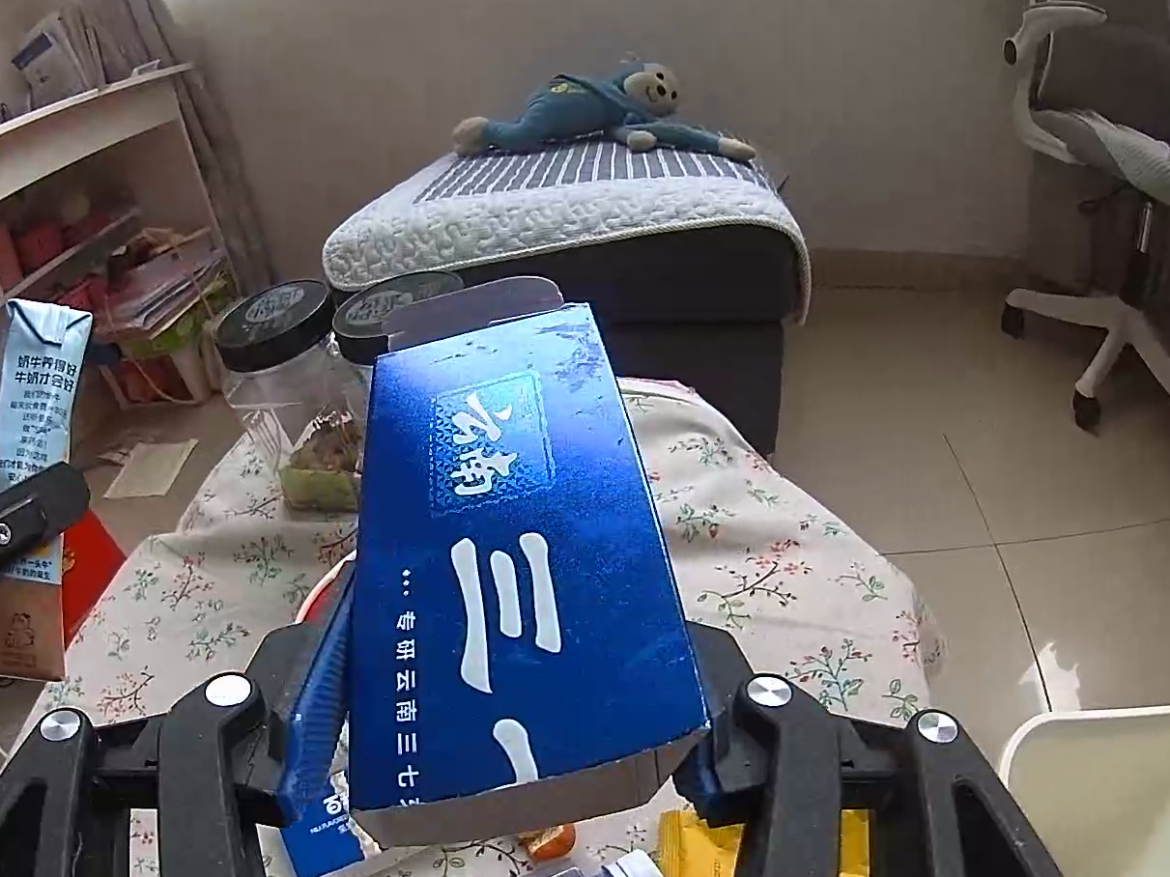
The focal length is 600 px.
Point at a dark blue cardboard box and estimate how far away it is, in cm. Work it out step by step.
Pixel: (513, 535)
Edges: (354, 588), (658, 522)
Apparent size = sqrt((658 - 354)^2 + (588 - 522)^2) = 311 px
Physical size ≈ 5.3 cm
Distance from the camera = focal length * physical size / apparent size = 600 * 5.3 / 311 = 10.2 cm
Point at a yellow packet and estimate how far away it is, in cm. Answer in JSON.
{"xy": [697, 873], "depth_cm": 20.1}
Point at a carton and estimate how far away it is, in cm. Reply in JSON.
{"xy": [40, 419], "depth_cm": 13.5}
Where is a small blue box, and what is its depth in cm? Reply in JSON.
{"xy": [329, 834], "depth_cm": 23.7}
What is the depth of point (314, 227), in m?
1.314
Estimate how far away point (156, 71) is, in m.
0.893
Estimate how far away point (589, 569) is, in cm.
9.2
